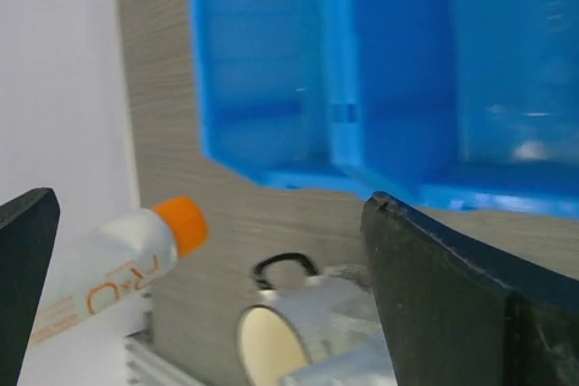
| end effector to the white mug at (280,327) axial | 0.07 m |
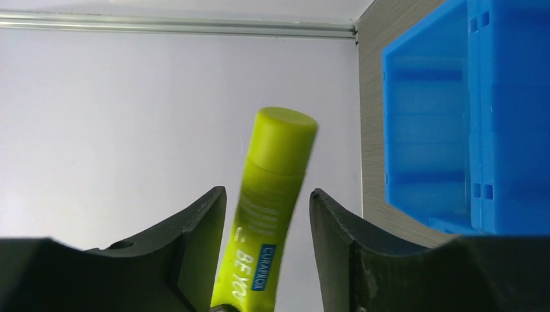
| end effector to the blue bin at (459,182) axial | 0.13 m |
